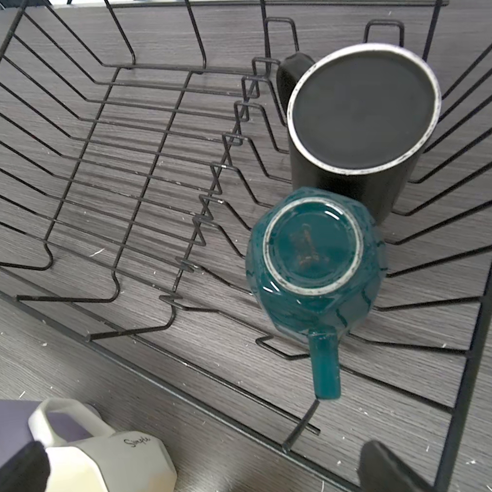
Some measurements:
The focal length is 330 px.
Input: Which way should the camera pan to bring the black mug seen at (360,100) to the centre of the view, right or left?
Output: Right
Input: If you scatter-plot the objects' pixel coordinates on matplotlib's default y-up axes without inverting them, which of the green mug seen at (315,254) or the black mug seen at (360,100) is plotted higher?
Output: The green mug
